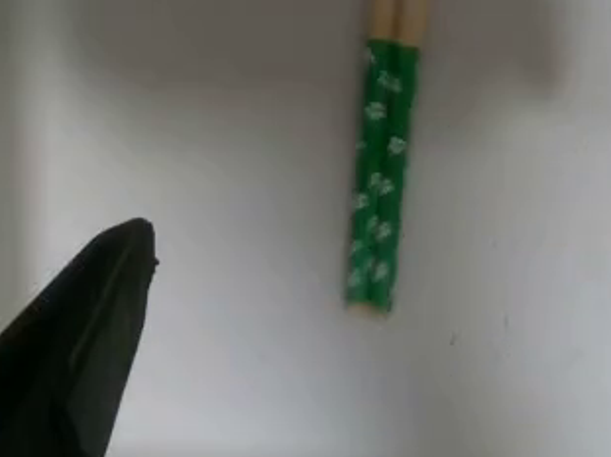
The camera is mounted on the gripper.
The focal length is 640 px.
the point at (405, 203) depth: 19.0 centimetres
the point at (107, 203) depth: 19.6 centimetres
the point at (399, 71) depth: 17.7 centimetres
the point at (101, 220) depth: 19.8 centimetres
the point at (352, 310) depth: 20.2 centimetres
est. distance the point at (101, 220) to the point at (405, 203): 9.1 centimetres
